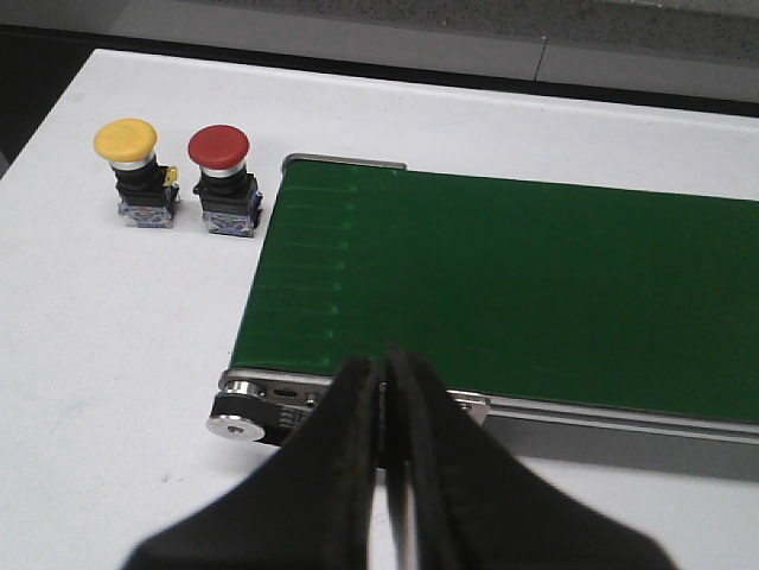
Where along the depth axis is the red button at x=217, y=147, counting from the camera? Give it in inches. 14.6 in
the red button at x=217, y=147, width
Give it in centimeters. 3.7 cm
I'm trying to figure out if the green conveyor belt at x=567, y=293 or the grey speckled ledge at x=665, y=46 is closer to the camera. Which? The green conveyor belt
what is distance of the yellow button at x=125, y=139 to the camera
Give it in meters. 0.372 m
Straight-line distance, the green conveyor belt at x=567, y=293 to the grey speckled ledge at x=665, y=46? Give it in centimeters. 28.9 cm
